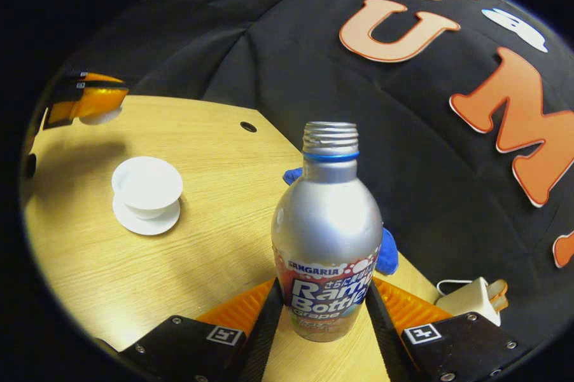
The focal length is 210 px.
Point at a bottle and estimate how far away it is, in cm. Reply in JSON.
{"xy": [326, 222], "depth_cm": 9.0}
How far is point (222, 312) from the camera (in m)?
0.093
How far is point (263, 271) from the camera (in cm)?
26.1
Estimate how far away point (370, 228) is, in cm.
9.5
